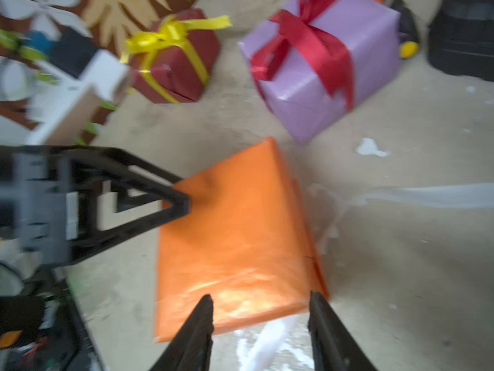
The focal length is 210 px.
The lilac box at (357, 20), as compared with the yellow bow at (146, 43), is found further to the right in the image.
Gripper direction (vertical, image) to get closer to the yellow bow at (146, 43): up.
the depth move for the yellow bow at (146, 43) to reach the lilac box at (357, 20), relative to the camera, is closer
